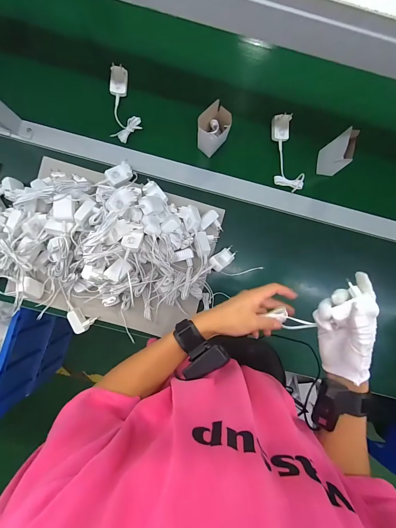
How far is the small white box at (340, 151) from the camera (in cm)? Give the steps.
Edge pixels: (315, 167), (359, 134)
Real span ≈ 13.1 cm
Span in the image = sqrt((359 - 315)^2 + (167 - 134)^2) = 55 px
Focal length ≈ 270 px
Distance from the camera = focal length * real span / span in the image = 270 * 13.1 / 55 = 64.3 cm
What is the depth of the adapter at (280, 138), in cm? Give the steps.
Edge pixels: (287, 114), (291, 192)
Real span ≈ 19.9 cm
Span in the image = sqrt((291 - 287)^2 + (192 - 114)^2) = 78 px
Distance from the camera = focal length * real span / span in the image = 270 * 19.9 / 78 = 68.9 cm
